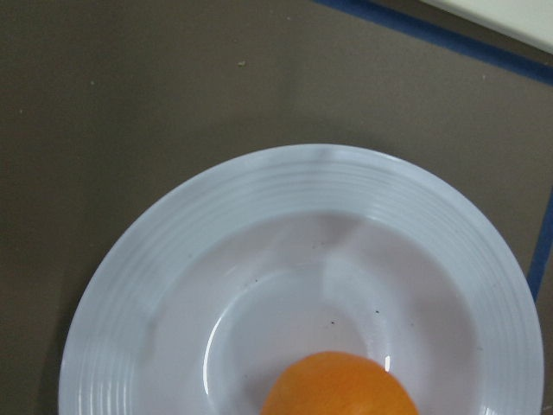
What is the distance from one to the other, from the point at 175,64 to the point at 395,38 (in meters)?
0.117

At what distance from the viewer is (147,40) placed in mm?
201

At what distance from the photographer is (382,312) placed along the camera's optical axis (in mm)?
215

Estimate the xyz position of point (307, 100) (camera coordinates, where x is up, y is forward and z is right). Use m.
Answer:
(0.057, 0.211, 0.016)

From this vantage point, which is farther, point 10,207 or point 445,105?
point 445,105

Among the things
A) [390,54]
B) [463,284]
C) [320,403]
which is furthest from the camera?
[390,54]

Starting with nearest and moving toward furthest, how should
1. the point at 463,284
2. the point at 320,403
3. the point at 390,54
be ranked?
the point at 320,403 → the point at 463,284 → the point at 390,54

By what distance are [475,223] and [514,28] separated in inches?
4.55

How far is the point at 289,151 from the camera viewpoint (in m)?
0.175

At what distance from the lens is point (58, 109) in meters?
0.197

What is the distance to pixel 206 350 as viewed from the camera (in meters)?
0.200

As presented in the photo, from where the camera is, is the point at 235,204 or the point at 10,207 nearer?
the point at 235,204

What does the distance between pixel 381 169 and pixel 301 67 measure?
2.85 inches

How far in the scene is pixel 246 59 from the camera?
0.207m

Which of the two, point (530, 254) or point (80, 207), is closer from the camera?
point (80, 207)

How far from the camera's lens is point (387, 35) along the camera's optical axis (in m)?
0.214

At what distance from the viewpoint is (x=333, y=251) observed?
20.2 cm

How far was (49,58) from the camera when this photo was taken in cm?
19.5

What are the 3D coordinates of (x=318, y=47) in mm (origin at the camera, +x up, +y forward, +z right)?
(85, 211, 22)

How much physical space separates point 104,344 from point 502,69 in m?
0.246

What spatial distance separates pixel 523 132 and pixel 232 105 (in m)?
0.164

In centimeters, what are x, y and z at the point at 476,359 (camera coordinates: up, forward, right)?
(-7.4, 19.7, 9.9)

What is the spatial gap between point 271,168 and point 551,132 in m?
0.170
